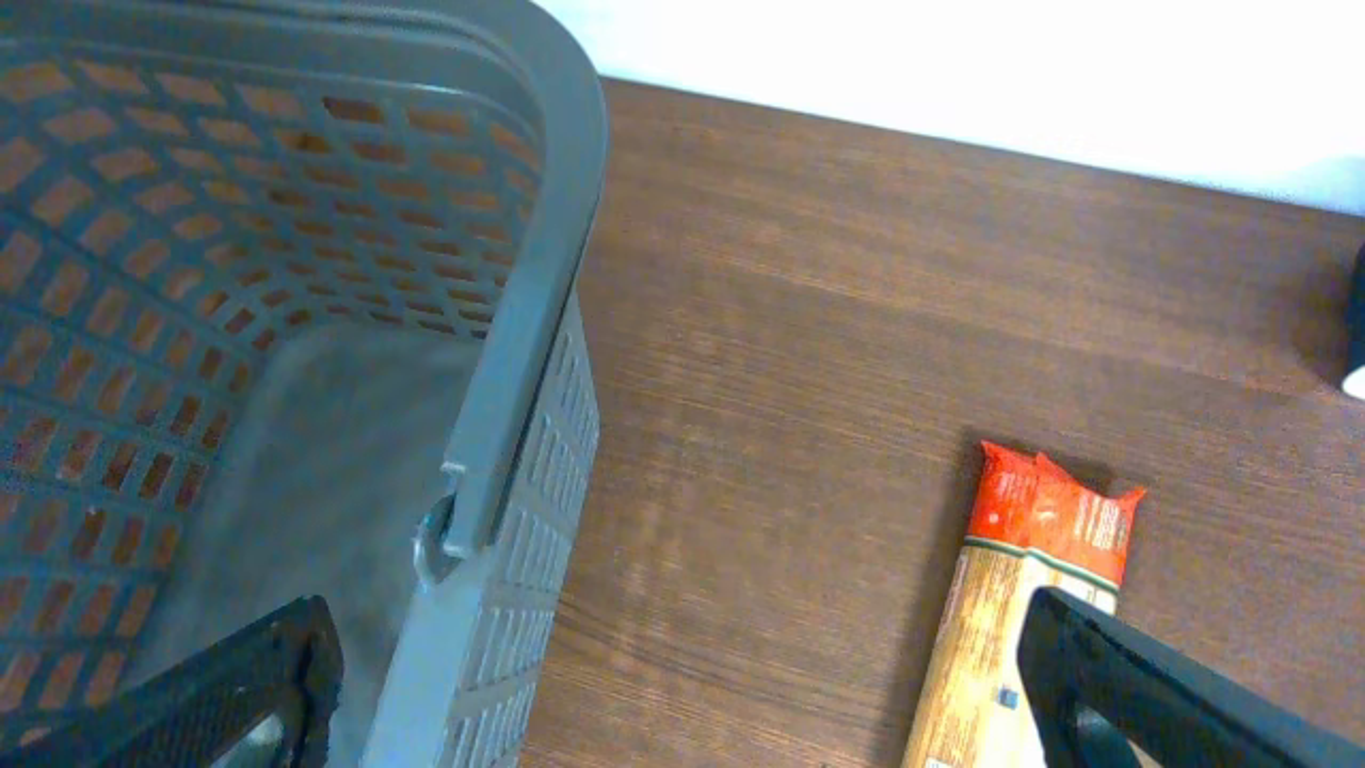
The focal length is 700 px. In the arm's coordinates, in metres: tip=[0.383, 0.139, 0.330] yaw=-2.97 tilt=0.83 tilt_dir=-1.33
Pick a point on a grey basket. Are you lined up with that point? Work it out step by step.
Grey basket: pixel (295, 167)
Going straight down, the gripper lands at: (724, 652)
Offset right in the picture ≈ -0.189 m
Offset up in the picture ≈ 0.203 m
Picture right, in the arm's axes = (cos(yaw), sin(yaw)) = (cos(-2.97), sin(-2.97)) = (-0.985, -0.171)
Picture up, in the arm's axes = (-sin(yaw), cos(yaw)) = (0.171, -0.985)
Move = offset right × picture right + offset up × picture up = -0.189 × (-0.985, -0.171) + 0.203 × (0.171, -0.985) = (0.221, -0.168) m
New position = tip + move = (0.383, 0.139) + (0.221, -0.168) = (0.604, -0.029) m
Length of the move = √(0.221² + (-0.168)²) = 0.278 m
Lined up (within 0.02 m)? 0.278 ≥ 0.02, so no
